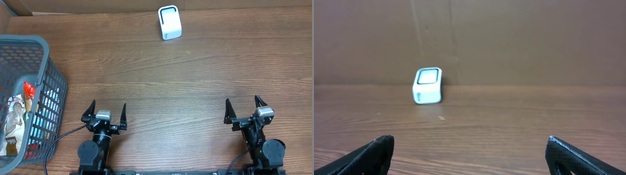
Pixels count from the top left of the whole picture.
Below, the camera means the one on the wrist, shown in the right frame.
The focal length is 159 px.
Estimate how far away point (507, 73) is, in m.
0.617
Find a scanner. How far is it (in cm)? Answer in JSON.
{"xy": [427, 86], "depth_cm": 52.2}
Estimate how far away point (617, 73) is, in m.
0.545
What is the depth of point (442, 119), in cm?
45.1
